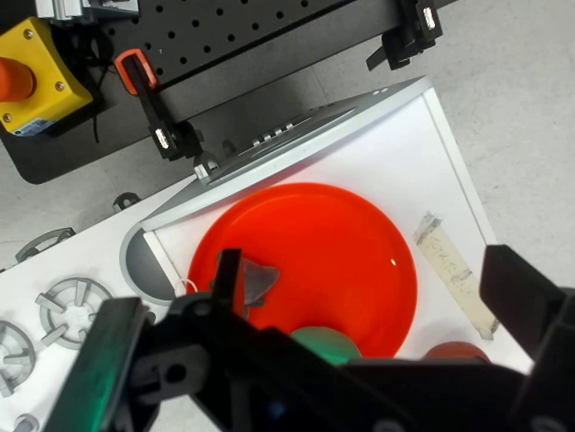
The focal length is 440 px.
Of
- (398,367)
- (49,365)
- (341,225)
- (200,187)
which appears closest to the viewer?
(398,367)

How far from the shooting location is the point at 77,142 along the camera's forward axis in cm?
44.7

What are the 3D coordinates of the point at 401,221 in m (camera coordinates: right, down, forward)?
(0.093, 0.004, 0.358)

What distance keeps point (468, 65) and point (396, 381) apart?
1185 mm

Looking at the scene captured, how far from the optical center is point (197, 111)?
0.44 m

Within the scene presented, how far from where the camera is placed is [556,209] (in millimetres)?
1215

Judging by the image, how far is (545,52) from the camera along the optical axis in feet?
3.67

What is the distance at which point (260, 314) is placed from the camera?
1.201 ft

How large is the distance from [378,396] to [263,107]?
107.6 cm

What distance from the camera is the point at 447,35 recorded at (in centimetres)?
109.0

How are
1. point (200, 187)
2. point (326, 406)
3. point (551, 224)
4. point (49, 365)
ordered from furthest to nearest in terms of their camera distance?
point (551, 224) > point (49, 365) > point (200, 187) > point (326, 406)

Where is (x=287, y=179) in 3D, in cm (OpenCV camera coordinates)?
(0.0, -2.9, 34.8)

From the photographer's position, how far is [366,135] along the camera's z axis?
1.122 ft

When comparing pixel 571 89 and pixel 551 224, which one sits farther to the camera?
pixel 551 224

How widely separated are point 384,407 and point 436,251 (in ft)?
1.02

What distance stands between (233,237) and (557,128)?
1137mm

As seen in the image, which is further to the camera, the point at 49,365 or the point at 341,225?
the point at 49,365

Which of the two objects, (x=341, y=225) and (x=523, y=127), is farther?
(x=523, y=127)

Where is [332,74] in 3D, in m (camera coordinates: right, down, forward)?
(0.111, -0.352, 1.095)

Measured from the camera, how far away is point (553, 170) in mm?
1189

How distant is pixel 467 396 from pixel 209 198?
0.24 m

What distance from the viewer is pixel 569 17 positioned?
110.2cm

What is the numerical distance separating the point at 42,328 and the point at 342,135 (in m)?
0.71
